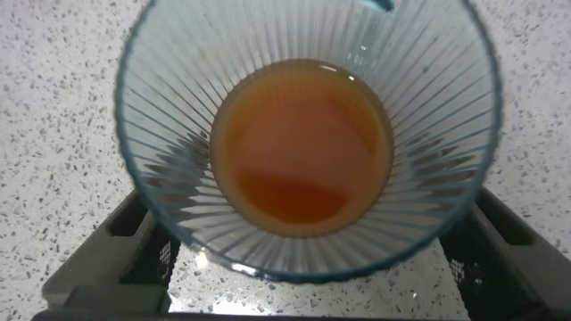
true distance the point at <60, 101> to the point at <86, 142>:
3.5 cm
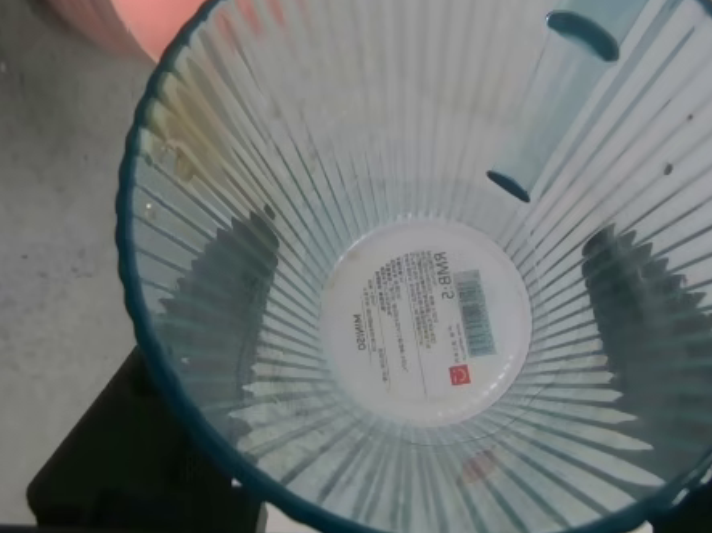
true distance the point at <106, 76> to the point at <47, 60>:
4.7 cm
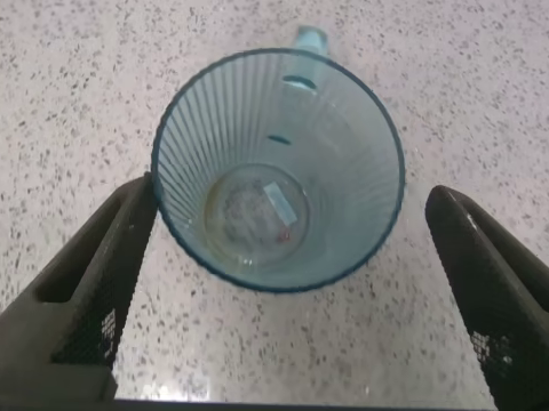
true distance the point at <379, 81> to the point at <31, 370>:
25.1 cm
